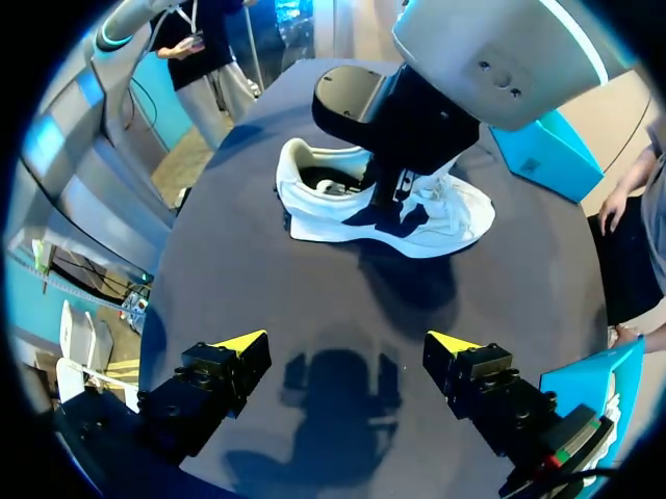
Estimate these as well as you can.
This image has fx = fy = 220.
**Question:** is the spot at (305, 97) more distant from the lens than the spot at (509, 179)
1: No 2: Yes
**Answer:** 2

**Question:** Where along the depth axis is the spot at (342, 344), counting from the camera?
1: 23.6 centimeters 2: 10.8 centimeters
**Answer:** 1

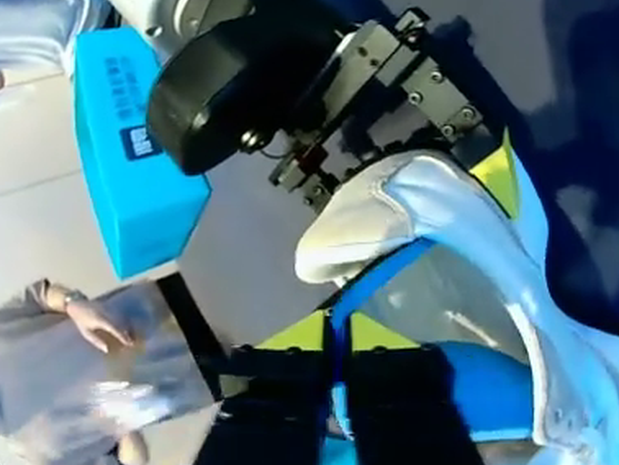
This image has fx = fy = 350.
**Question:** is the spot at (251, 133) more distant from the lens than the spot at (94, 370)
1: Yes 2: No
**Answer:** 2

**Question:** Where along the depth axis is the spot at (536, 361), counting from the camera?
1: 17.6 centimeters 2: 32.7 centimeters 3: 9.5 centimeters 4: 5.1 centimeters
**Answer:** 3

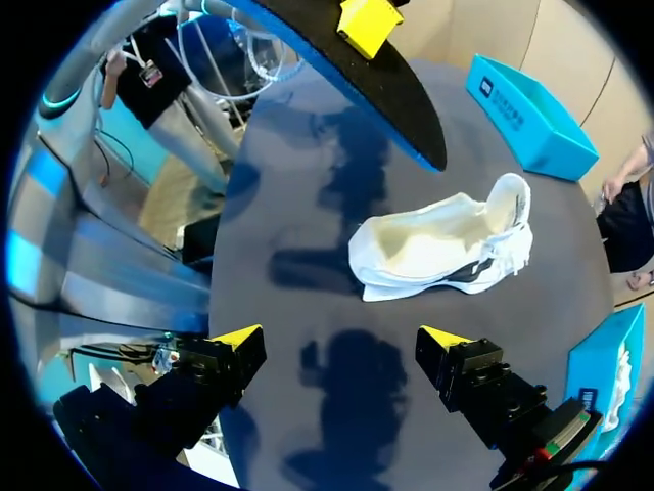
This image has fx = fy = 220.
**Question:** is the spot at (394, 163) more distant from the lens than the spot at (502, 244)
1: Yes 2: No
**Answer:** 1

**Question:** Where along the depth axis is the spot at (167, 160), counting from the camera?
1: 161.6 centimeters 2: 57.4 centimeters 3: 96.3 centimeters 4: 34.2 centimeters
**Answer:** 1

